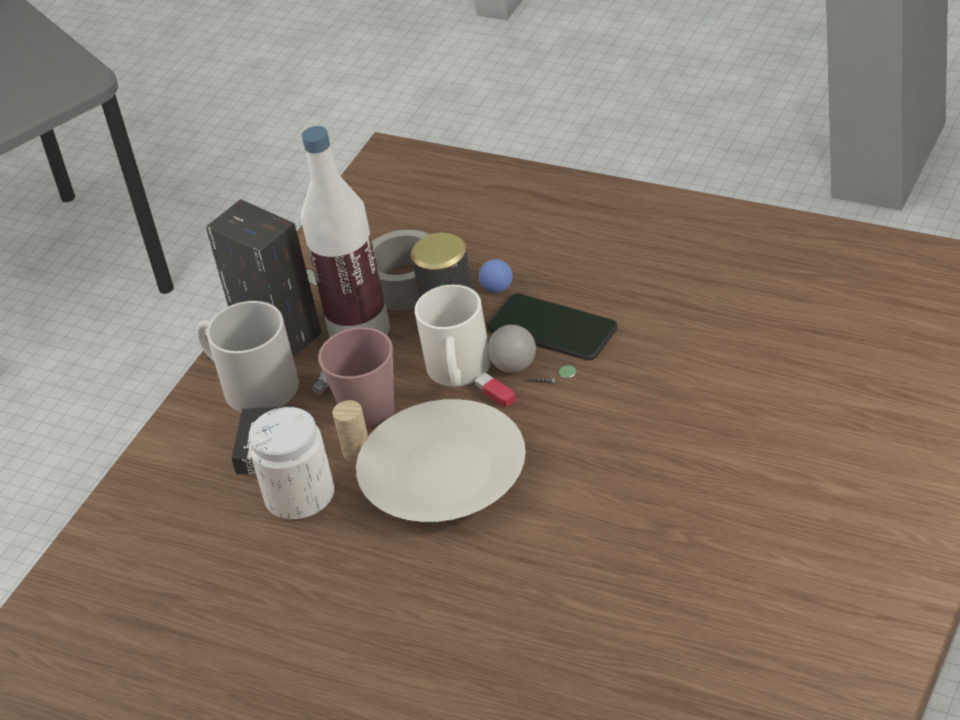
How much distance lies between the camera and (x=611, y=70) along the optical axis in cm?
416.8

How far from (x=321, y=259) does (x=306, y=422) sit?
24.1 cm

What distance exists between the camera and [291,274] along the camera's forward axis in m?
2.536

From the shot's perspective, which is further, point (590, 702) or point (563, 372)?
point (563, 372)

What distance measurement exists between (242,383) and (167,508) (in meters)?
0.175

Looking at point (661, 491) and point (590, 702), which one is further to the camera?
point (661, 491)

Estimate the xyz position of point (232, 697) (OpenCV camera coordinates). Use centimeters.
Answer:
(-25.8, 35.2, 221.7)

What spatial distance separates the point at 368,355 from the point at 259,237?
18.8 centimetres

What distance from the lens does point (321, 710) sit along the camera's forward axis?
2188 mm

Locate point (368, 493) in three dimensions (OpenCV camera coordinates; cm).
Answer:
(-12.5, 14.9, 237.7)

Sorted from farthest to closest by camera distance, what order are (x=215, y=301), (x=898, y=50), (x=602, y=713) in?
1. (x=215, y=301)
2. (x=898, y=50)
3. (x=602, y=713)

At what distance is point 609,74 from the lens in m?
4.159

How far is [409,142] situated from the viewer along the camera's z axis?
2893 mm

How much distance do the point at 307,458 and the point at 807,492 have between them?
549 millimetres

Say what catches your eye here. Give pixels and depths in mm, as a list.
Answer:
- box (265,267): 2493 mm
- cup (361,371): 2510 mm

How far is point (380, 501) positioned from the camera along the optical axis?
7.774 ft

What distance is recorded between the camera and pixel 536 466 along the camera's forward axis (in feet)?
7.894

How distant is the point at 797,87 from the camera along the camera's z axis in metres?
4.047
